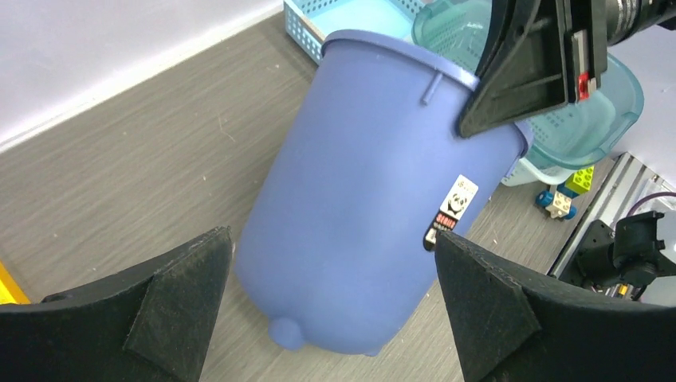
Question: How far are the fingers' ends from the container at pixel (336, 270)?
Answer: 15.2 centimeters

